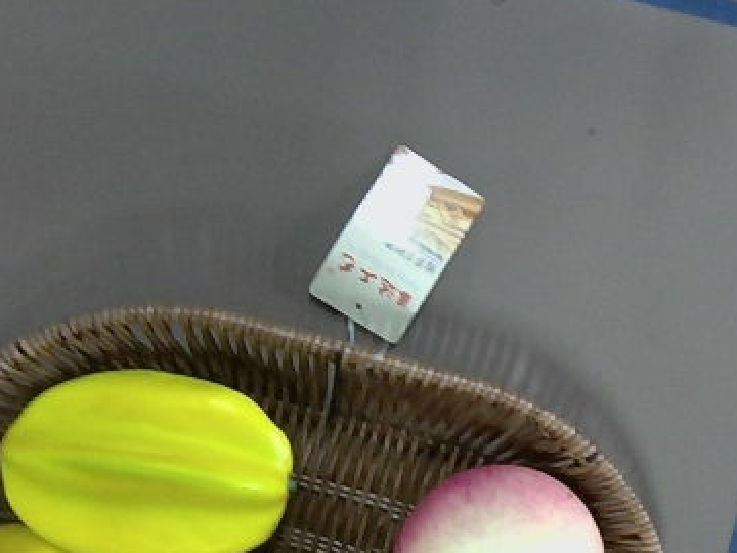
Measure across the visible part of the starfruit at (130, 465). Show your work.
Physical size: about 10.0 cm
Opposite edges: (3, 443), (285, 493)
Apparent size = sqrt((285 - 3)^2 + (493 - 443)^2) = 286 px
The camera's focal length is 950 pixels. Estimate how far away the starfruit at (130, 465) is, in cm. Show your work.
Depth = focal length * physical size / apparent size = 950 * 10.0 / 286 = 33.2 cm
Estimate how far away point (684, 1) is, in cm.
38.7
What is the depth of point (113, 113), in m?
0.382
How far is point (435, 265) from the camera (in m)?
0.388
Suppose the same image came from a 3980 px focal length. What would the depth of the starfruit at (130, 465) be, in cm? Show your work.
Depth = focal length * physical size / apparent size = 3980 * 10.0 / 286 = 139.2 cm
